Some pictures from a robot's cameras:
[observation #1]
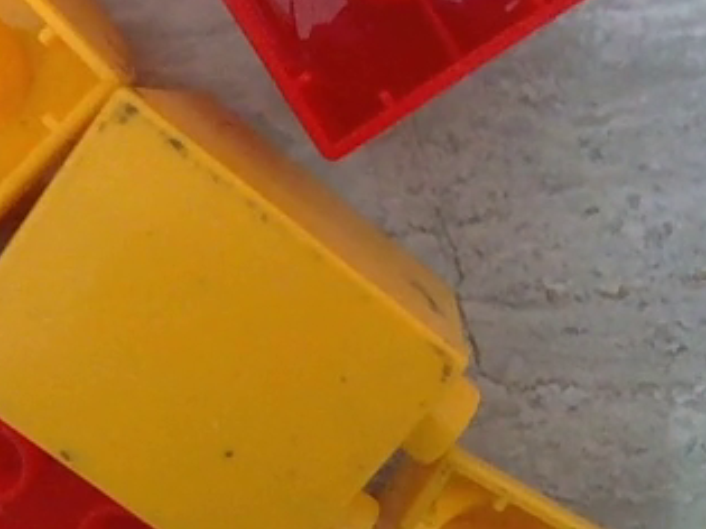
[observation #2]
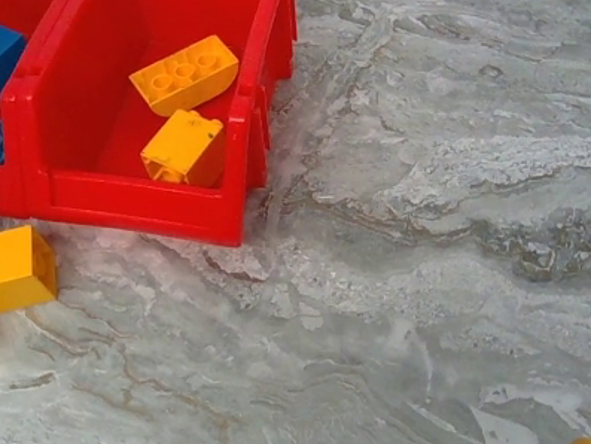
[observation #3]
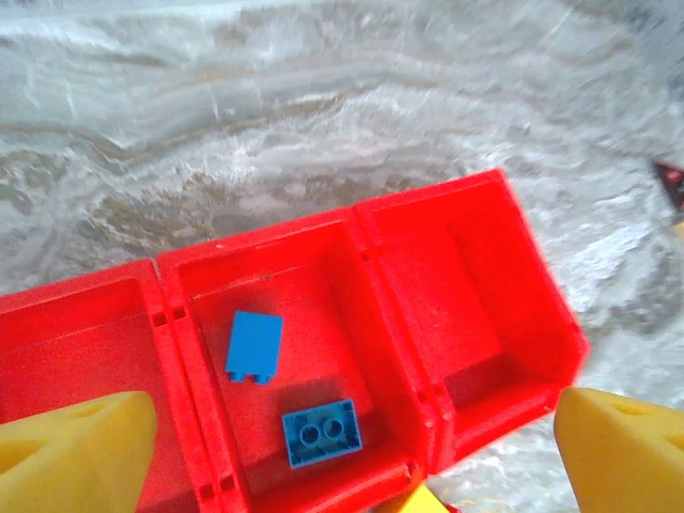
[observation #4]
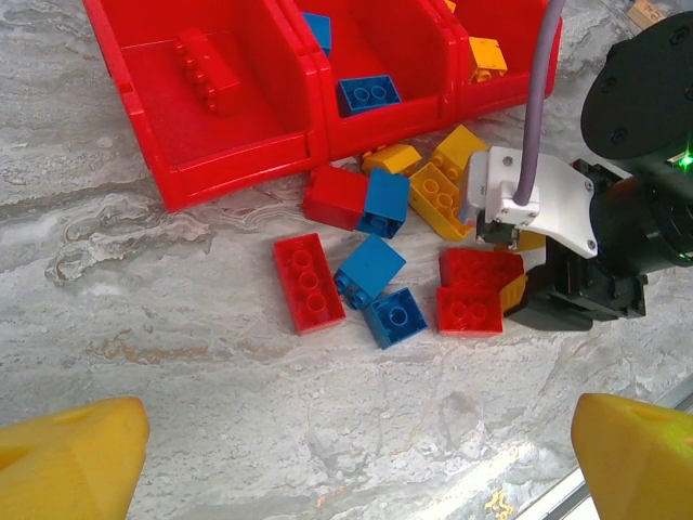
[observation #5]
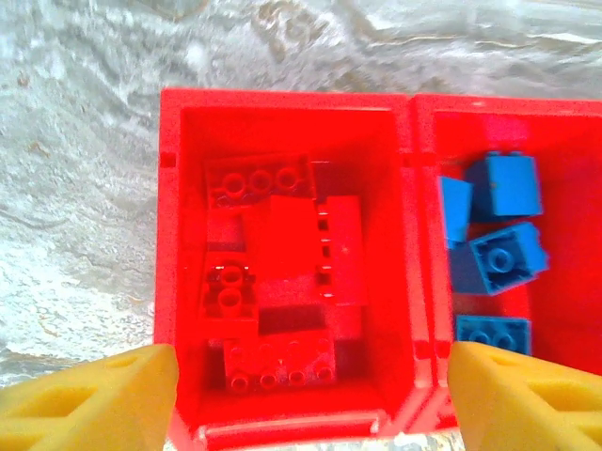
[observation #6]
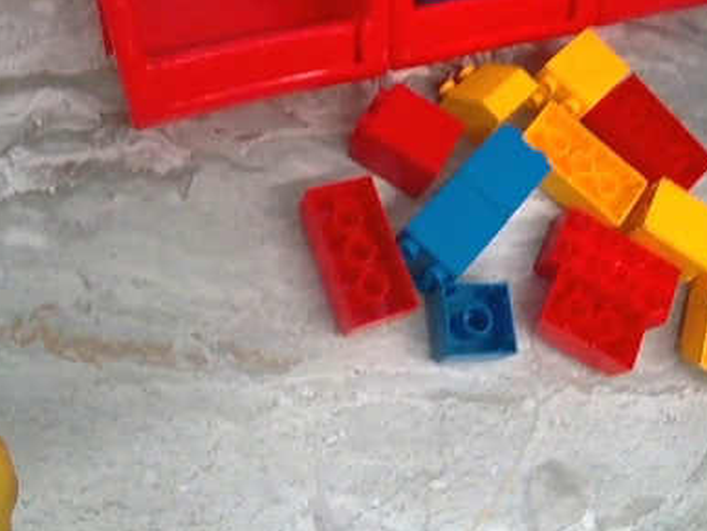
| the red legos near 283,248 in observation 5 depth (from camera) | 8.2 inches. |
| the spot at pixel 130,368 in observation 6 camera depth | 11.7 inches. |
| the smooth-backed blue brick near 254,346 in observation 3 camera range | 10.5 inches. |
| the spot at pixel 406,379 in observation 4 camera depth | 11.8 inches. |
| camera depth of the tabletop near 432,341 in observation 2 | 11.5 inches. |
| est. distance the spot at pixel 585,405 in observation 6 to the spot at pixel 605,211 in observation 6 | 3.6 inches. |
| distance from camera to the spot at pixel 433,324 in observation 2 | 11.7 inches. |
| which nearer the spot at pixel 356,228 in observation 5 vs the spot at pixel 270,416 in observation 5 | The spot at pixel 270,416 in observation 5. |
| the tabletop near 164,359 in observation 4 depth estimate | 10.5 inches. |
